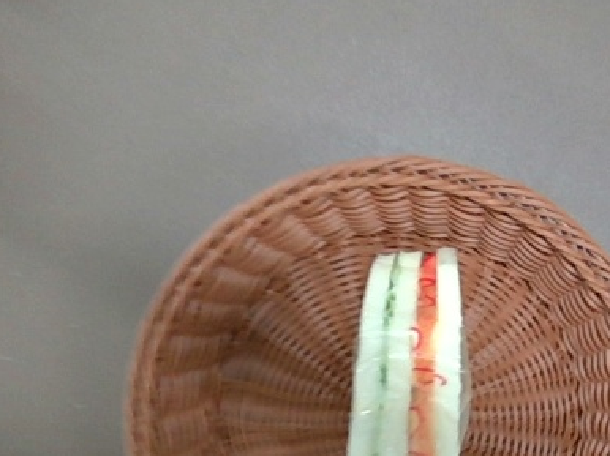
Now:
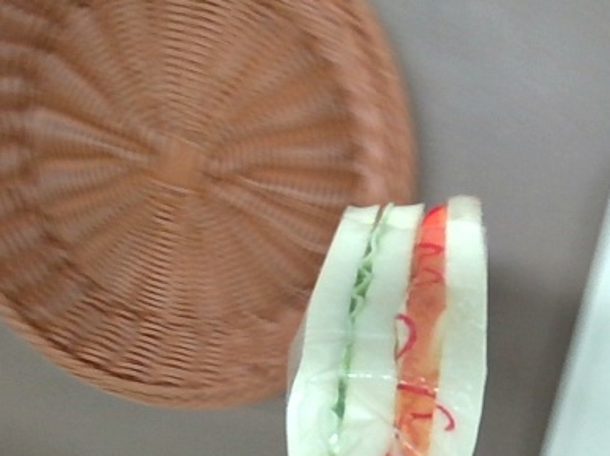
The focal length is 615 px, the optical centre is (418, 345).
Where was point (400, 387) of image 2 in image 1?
out of view
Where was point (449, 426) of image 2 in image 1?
out of view
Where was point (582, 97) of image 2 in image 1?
out of view
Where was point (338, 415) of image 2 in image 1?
out of view
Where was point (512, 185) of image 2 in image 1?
out of view
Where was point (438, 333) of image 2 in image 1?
out of view
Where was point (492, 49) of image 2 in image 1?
out of view
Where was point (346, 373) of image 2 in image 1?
out of view
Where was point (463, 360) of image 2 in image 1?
out of view
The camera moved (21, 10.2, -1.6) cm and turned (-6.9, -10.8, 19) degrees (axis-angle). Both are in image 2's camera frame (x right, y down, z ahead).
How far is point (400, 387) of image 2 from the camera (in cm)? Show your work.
Match in image 1: out of view, so can't triangulate
Estimated depth ~ 13.8 cm
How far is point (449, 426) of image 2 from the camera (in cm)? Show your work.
Match in image 1: out of view, so can't triangulate
Estimated depth ~ 13.6 cm
